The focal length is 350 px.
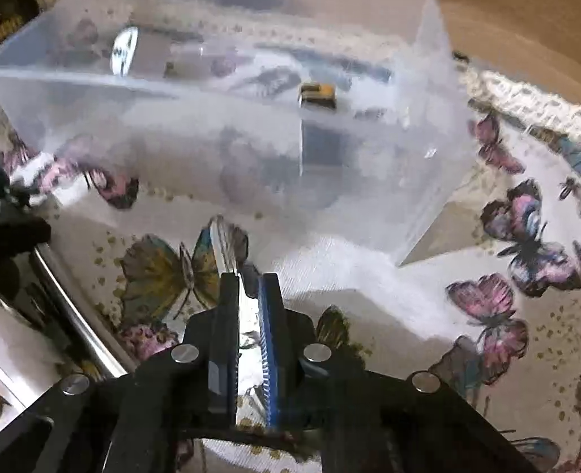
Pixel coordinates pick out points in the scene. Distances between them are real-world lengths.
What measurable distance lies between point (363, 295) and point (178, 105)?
0.371 feet

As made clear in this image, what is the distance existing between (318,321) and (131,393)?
0.096 metres

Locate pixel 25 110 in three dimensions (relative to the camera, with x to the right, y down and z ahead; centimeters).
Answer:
(-15.1, -7.0, 14.9)

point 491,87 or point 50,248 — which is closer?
point 50,248

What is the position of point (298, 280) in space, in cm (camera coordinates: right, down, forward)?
(0.4, 2.0, 15.8)

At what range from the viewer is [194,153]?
5.73 inches

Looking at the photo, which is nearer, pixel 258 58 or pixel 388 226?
pixel 388 226

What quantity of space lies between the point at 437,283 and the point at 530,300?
0.198 feet

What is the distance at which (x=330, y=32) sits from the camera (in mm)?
249

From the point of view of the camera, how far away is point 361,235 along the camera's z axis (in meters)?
0.161

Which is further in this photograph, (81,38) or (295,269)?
(81,38)

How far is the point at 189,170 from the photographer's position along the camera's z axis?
15.9 centimetres

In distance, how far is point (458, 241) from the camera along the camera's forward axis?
0.567 feet

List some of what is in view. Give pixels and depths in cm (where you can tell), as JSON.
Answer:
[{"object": "silver key", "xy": [228, 247], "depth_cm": 16.4}, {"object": "chrome handle", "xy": [83, 314], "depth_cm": 13.0}, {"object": "clear plastic bin", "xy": [230, 119]}]

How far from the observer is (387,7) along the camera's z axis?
7.80 inches

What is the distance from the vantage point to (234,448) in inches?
4.63

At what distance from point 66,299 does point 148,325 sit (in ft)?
0.130

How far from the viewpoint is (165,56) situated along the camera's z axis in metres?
0.203
